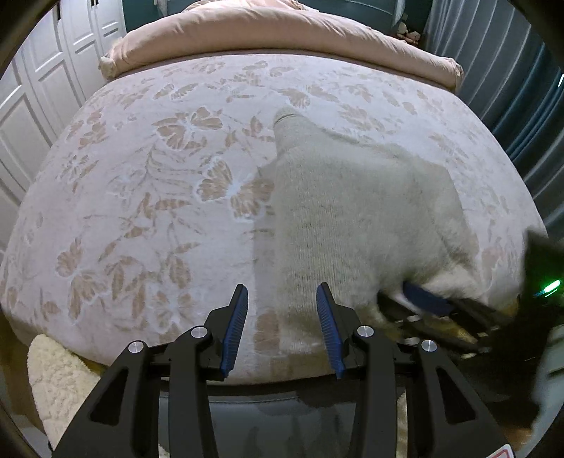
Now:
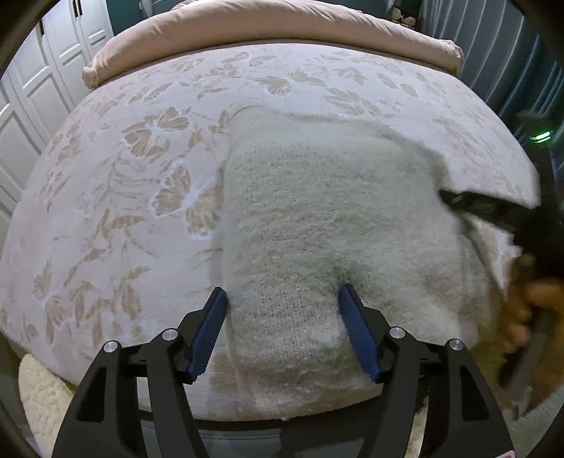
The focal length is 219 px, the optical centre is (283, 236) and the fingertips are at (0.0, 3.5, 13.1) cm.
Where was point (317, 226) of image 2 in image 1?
[350, 224]
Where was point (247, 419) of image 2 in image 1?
[279, 379]
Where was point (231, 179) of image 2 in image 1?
[284, 178]
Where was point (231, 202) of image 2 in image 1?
[286, 197]
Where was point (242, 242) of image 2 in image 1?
[295, 227]
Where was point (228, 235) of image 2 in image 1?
[284, 222]
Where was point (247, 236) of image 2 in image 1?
[300, 223]
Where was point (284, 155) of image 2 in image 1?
[326, 165]
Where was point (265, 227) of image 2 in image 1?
[313, 218]
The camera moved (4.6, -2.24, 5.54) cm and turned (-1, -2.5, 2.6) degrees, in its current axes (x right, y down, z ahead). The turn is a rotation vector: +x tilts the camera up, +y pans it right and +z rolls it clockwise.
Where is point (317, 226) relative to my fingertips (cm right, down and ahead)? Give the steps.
Same point in image 1: (350, 224)
Lens distortion: too large to triangulate
Depth ≈ 12.6 cm
Right of the camera = (x - centre x) · depth / focal length = (317 - 283) · 12.6 / 219 = 2.0 cm
Down from the camera = (y - centre y) · depth / focal length = (226 - 236) · 12.6 / 219 = -0.6 cm
From the fingertips = (right, down, depth) - fingertips = (2.0, -0.6, 12.6) - (0.0, 3.5, 13.1) = (2.0, -4.1, -0.5) cm
Between the fingers? no
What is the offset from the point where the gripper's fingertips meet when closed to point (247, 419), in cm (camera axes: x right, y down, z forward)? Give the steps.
Same point in image 1: (279, 379)
Lens distortion: too large to triangulate
Depth ≈ 13.9 cm
Right of the camera ≈ -3.1 cm
Down from the camera ≈ 16.0 cm
From the fingertips = (right, down, depth) - fingertips = (-3.1, 16.0, 13.9) - (0.0, 3.5, 13.1) = (-3.1, 12.5, 0.8) cm
Between the fingers? no
